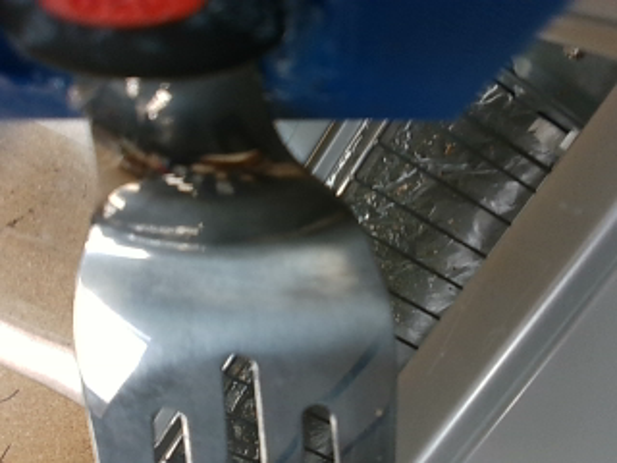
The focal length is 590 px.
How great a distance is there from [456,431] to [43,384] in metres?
0.342

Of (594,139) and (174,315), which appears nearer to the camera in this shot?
(174,315)

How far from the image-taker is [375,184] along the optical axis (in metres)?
0.314

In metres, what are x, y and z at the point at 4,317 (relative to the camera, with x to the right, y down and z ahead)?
(-0.204, 0.058, 0.388)

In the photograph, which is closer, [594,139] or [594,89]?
[594,139]

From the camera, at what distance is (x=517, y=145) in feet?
1.023

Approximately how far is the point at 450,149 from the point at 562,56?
12.6 cm

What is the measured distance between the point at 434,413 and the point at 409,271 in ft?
0.577

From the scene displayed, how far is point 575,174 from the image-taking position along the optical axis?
15.2 cm

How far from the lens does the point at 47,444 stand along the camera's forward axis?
42.5 centimetres

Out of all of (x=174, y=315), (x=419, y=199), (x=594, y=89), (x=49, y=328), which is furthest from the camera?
(x=49, y=328)

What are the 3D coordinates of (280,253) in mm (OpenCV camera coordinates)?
(-5, 3, 79)

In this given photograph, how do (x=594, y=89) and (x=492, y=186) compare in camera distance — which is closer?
(x=594, y=89)

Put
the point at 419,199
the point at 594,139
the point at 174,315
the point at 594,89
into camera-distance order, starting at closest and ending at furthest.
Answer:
the point at 174,315
the point at 594,139
the point at 594,89
the point at 419,199

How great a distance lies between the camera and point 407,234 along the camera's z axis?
32.7 centimetres

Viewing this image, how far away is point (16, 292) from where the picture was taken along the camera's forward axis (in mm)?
383

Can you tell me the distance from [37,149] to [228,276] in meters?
0.322

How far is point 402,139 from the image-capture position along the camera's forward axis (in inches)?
12.06

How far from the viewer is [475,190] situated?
0.323 meters

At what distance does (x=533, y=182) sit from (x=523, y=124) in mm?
34

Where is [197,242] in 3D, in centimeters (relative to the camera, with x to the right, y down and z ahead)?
(-1.6, 0.2, 7.8)

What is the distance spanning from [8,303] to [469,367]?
33.2 cm

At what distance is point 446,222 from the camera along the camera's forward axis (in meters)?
0.327
